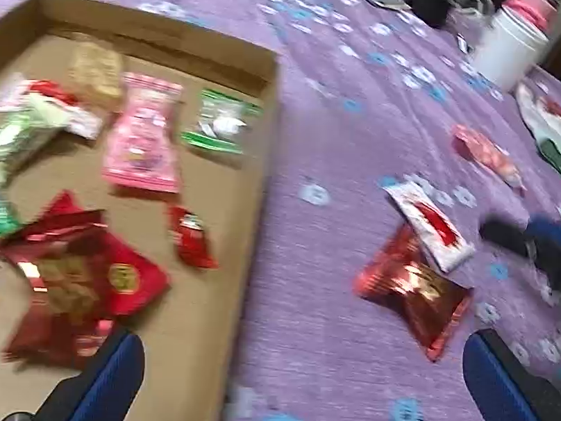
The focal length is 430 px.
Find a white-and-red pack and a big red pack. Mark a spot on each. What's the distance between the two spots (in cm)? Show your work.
White-and-red pack: pixel (429, 219), depth ≈ 30.0 cm
Big red pack: pixel (78, 281), depth ≈ 15.2 cm
Gap in the image plane ≈ 18.2 cm
Depth gap = 30.0 − 15.2 = 14.8 cm
Straight-line distance = √(gap in the image plane² + depth gap²) = √(18.2² + 14.8²) = 23.5 cm
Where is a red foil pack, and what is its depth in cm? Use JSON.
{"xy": [412, 292], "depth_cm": 24.5}
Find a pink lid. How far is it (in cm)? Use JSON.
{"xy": [530, 10], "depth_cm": 56.5}
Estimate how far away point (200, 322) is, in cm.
19.3
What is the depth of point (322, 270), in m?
0.245
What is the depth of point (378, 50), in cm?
46.1
